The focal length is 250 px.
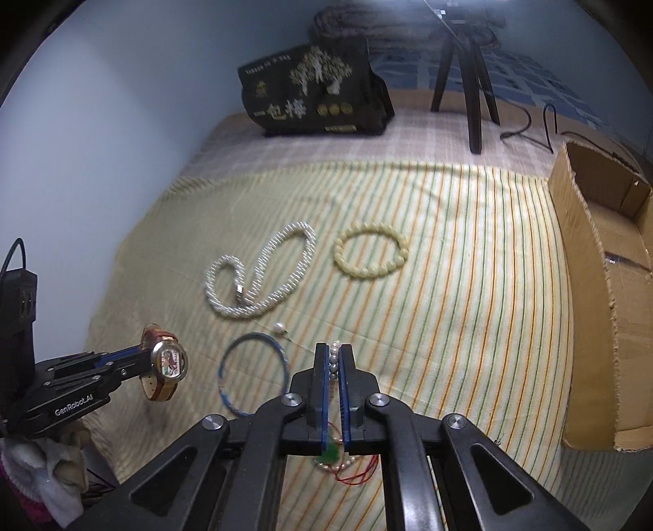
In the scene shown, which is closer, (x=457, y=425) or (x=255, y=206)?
(x=457, y=425)

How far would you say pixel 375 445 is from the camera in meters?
0.064

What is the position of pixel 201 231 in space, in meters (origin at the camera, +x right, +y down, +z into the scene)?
(-0.168, -0.069, 0.296)

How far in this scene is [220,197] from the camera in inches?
12.63

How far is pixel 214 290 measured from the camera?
24.1 cm

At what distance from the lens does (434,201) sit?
0.215 metres

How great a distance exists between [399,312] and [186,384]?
8.08 inches

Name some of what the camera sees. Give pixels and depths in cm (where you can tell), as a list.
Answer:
- single loose pearl (278, 327): 19.8 cm
- thin pearl strand (334, 356)

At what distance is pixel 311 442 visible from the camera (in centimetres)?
6.4

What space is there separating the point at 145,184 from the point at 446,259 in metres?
0.535

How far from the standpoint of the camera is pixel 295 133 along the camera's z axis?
13.99 inches

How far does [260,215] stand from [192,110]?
42.7 cm

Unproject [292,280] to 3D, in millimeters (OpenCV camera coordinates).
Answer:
(-31, -3, 216)

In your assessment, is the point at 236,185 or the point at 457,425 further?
the point at 236,185

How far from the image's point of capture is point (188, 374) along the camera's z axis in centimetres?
20.6

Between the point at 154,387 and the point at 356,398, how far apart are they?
0.157 meters

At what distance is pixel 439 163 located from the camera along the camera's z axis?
8.97 inches

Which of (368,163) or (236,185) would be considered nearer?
(368,163)
